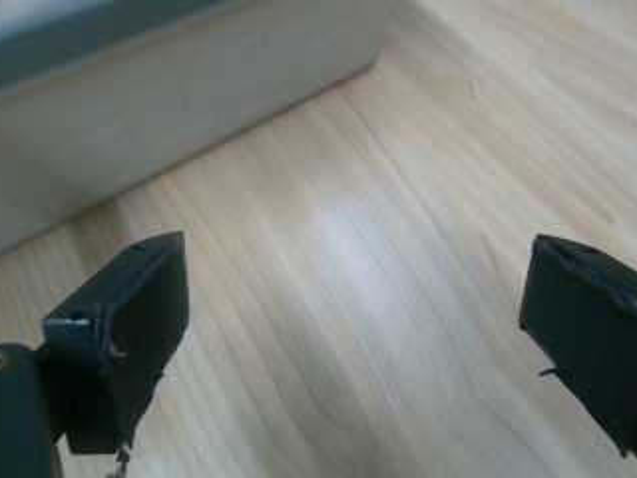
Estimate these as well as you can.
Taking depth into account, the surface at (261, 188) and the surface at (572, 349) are 14.4 cm apart.
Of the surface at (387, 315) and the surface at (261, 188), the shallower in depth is the surface at (387, 315).
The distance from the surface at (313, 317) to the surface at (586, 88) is 20.1 cm.
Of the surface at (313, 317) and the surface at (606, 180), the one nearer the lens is the surface at (313, 317).
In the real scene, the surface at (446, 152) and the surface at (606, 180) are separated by 7.7 cm, point to point.
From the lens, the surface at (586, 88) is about 24.0 cm away.
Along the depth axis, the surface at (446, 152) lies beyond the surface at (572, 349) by 13.2 cm.
